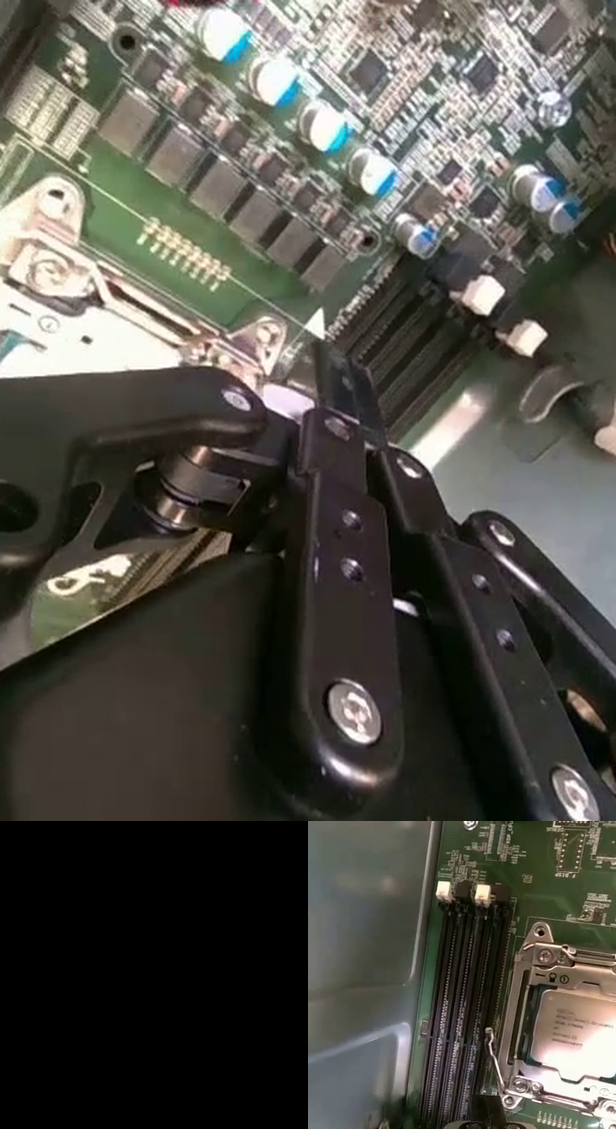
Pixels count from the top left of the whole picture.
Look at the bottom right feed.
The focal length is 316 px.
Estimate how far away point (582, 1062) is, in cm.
15.6
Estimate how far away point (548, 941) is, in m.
0.160
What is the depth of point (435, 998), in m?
0.181
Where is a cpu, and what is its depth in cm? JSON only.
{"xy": [582, 1033], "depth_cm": 15.5}
